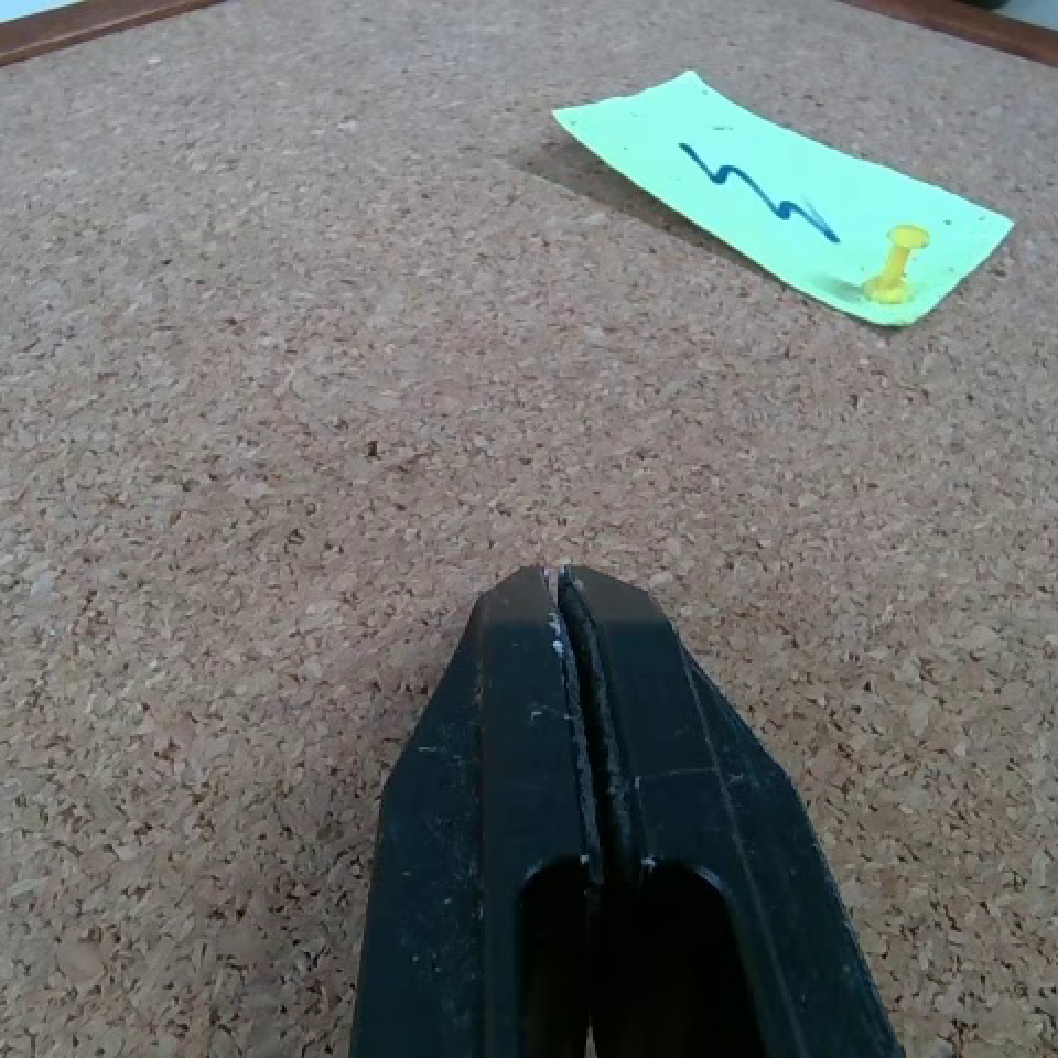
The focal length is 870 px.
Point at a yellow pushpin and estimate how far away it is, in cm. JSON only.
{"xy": [884, 287], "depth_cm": 15.7}
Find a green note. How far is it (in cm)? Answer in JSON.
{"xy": [812, 210], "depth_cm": 17.2}
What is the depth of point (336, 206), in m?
0.167
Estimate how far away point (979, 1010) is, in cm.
8.4
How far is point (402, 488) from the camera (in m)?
0.122
